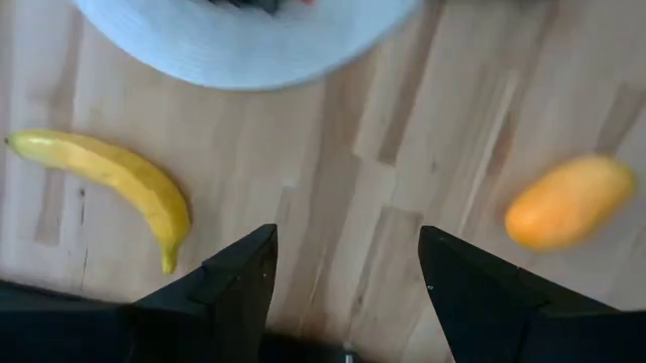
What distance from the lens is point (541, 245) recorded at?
294 mm

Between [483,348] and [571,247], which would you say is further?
[571,247]

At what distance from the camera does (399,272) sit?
35.1cm

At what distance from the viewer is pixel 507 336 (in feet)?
0.212

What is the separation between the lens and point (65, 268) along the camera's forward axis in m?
0.345

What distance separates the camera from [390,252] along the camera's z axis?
0.345m

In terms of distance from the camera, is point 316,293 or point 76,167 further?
point 316,293

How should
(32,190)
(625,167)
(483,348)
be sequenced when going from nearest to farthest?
(483,348) → (625,167) → (32,190)

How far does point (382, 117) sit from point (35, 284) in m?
0.406

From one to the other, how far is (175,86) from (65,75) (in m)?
0.102

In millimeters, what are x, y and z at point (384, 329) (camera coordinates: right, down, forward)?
(66, 163, 367)

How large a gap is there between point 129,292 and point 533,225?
412 mm

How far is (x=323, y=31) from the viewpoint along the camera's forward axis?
0.966 feet

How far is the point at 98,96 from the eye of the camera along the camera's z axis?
1.004 feet

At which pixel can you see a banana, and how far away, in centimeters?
[112,175], 28.7 centimeters

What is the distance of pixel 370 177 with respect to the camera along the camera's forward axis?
326 millimetres

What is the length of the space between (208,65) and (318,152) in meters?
0.130

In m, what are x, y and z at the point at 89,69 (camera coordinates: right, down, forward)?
(-0.219, -0.107, 0.300)
